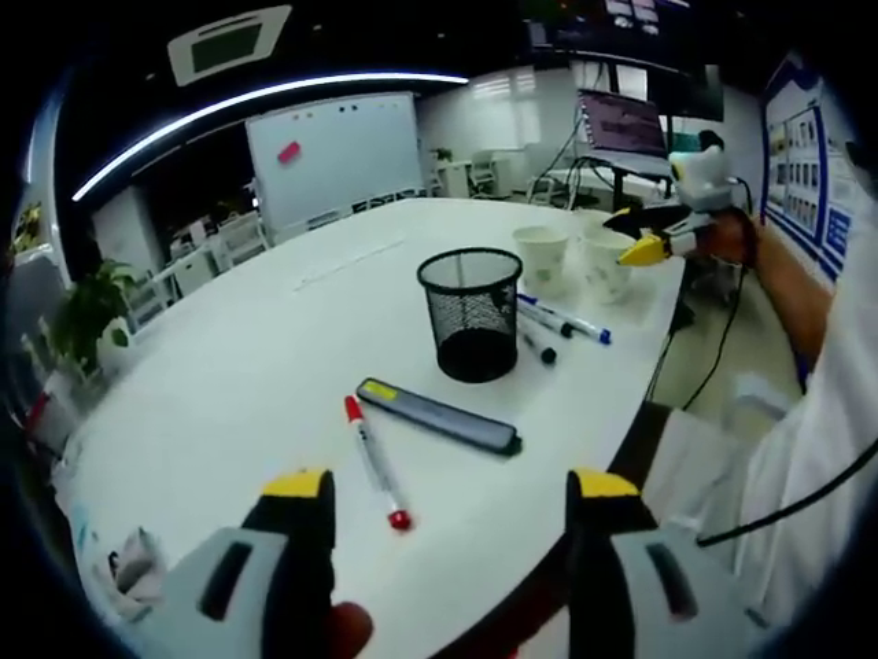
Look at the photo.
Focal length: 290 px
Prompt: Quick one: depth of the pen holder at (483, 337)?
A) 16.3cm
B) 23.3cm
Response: B

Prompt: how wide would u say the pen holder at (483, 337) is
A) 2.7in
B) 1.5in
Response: A

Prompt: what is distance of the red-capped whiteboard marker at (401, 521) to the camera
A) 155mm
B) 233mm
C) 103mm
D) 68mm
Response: A

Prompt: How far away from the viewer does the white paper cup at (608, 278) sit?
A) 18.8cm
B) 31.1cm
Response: B

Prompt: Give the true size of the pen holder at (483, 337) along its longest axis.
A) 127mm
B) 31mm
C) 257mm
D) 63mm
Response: A

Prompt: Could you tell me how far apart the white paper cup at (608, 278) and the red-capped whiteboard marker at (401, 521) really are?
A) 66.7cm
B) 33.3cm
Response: B

